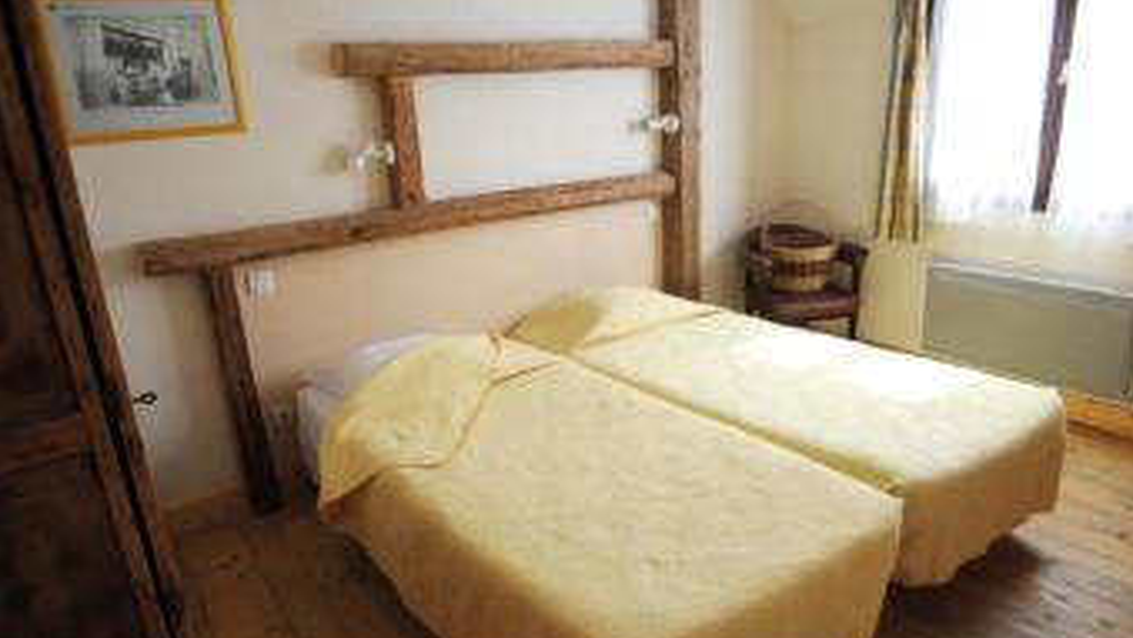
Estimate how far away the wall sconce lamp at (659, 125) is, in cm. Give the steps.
Edges: (630, 124), (681, 124)
Physical size ≈ 25.4 cm
Size in pixels = 681 - 630 = 51 px
Focal length ≈ 760 px
Depth = focal length * physical size / size in pixels = 760 * 25.4 / 51 = 378.5 cm
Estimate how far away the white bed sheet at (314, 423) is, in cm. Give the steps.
Edges: (336, 389), (309, 478)
Physical size ≈ 33.9 cm
Size in pixels = sqrt((336 - 309)^2 + (478 - 389)^2) = 93 px
Depth = focal length * physical size / size in pixels = 760 * 33.9 / 93 = 277.0 cm
